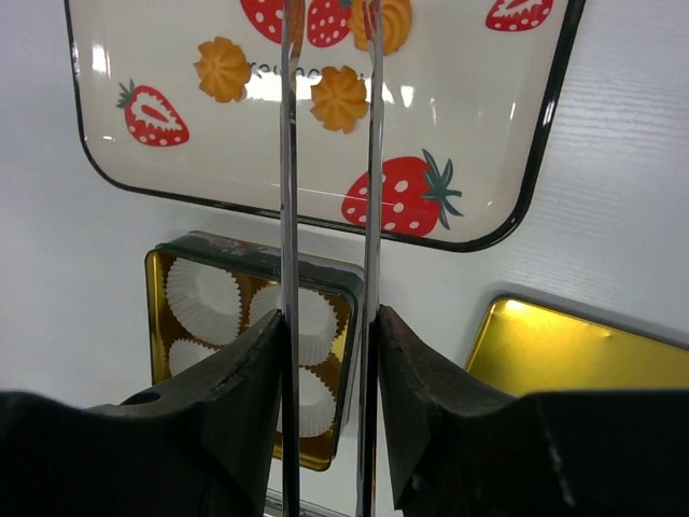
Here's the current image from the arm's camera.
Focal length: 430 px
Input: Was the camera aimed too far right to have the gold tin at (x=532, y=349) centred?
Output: no
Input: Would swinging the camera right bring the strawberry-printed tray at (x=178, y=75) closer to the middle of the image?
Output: no
